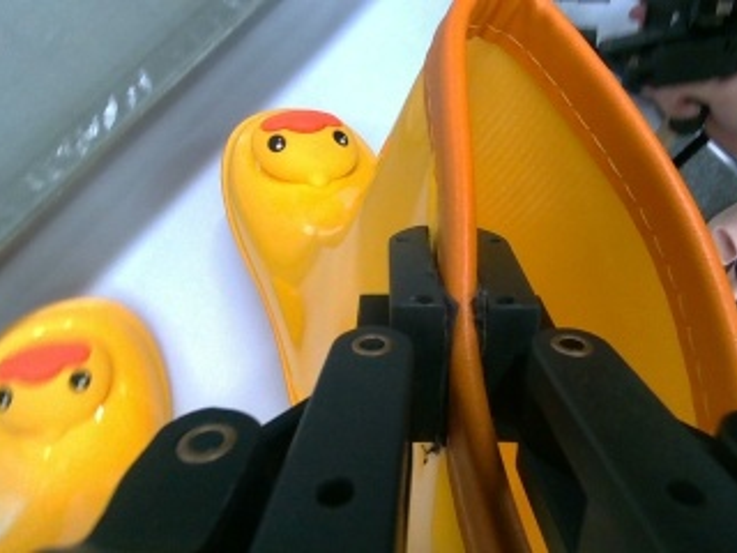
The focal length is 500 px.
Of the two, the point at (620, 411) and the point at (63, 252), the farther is the point at (63, 252).
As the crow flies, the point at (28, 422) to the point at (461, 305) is 23.2 cm.
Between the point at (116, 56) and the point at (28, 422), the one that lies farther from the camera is the point at (116, 56).
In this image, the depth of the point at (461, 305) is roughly 8.9 cm.
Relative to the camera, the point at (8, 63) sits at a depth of 29.4 cm.
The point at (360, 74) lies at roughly 33.2 cm from the camera.
